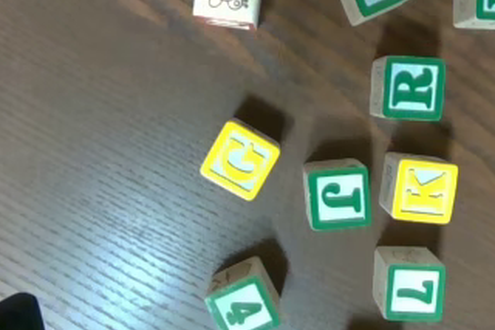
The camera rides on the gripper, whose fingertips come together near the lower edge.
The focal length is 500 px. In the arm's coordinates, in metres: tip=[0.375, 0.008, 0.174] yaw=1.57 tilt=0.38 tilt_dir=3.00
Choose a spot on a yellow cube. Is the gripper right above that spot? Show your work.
Yellow cube: pixel (242, 158)
Where the gripper would land: (262, 190)
Gap right in the picture ≈ -0.010 m
Gap up in the picture ≈ 0.016 m
Picture right, in the arm's axes = (cos(yaw), sin(yaw)) = (cos(1.57), sin(1.57)) = (0.001, 1.000)
Picture up, in the arm's axes = (-sin(yaw), cos(yaw)) = (-1.000, 0.001)
Move = gap right × picture right + gap up × picture up = -0.010 × (0.001, 1.000) + 0.016 × (-1.000, 0.001) = (-0.016, -0.010) m
Target = tip + move = (0.375, 0.008) + (-0.016, -0.010) = (0.359, -0.002) m
Distance to move = √((-0.016)² + (-0.010)²) = 0.019 m
Lined up (within 0.02 m)? 0.019 < 0.02, so yes
